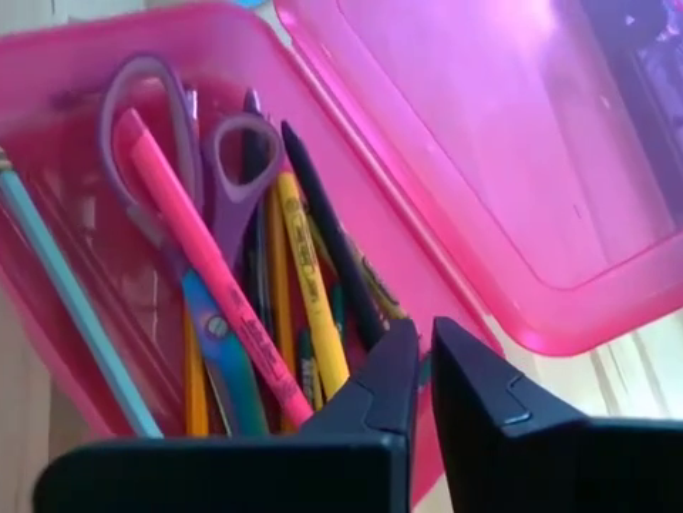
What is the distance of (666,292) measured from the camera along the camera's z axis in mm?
152

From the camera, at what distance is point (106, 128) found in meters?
0.19

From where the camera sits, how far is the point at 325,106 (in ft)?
0.72

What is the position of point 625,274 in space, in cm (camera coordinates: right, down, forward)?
(10.4, 0.7, 16.1)

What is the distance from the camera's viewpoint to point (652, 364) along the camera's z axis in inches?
10.86

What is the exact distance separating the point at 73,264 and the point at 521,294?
17.6 cm

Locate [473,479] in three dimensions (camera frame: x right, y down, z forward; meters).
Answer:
(0.020, 0.033, 0.067)

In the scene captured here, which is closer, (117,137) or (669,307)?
(669,307)

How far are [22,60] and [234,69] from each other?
0.08 m

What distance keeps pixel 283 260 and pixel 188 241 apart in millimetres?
36

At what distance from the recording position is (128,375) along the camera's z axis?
159 mm

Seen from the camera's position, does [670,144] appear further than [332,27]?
No

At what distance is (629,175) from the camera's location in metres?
0.16

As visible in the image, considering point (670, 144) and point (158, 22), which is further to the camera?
point (158, 22)

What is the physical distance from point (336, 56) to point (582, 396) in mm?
223

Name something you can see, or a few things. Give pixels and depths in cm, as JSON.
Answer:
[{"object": "light-blue pencil", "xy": [54, 278], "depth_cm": 16.6}, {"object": "yellow pencil", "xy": [308, 292], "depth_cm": 16.9}, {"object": "pink pen", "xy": [204, 271], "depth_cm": 16.3}]

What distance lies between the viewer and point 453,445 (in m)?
0.08

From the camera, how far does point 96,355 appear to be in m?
0.16
